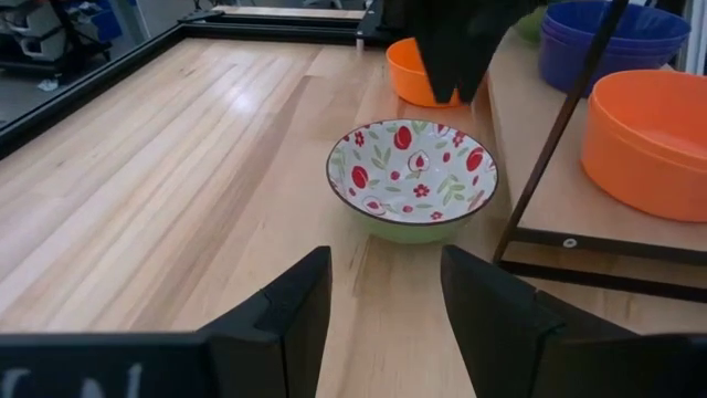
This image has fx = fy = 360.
Which is closer to the gripper's fingertips, the black bar near (688, 293) or the orange bowl near (409, 76)?
a: the orange bowl
b: the black bar
b
The blue mini bowl near (652, 28) sits on which side of the fingers, left or right?
a: right
b: left
a
What is the depth gap between the gripper fingertips and the blue mini bowl near (652, 28), along the approach direction only?
a: 28.2 cm
b: 17.5 cm
a
